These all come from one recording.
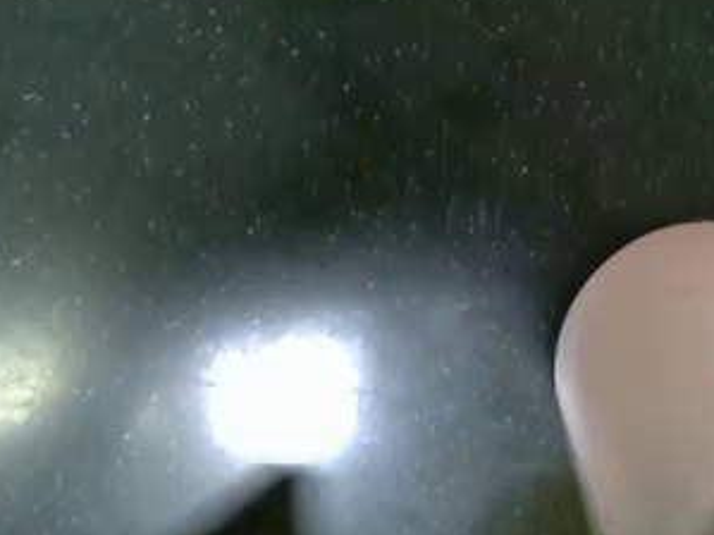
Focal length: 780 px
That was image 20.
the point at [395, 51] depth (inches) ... 5.8
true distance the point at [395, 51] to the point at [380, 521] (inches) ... 3.9
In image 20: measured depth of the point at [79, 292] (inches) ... 5.9
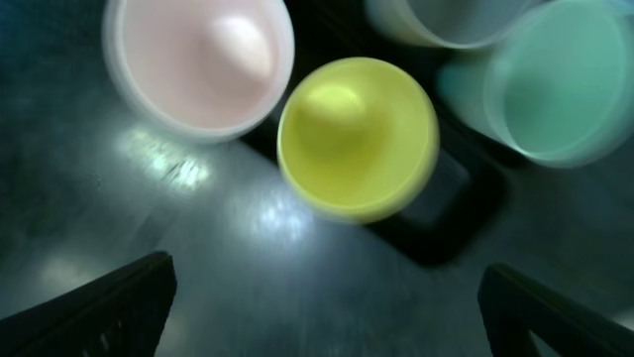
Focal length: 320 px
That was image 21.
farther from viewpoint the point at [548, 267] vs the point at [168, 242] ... point at [548, 267]
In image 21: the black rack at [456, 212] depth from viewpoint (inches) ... 10.9
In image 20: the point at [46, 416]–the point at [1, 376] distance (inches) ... 0.4
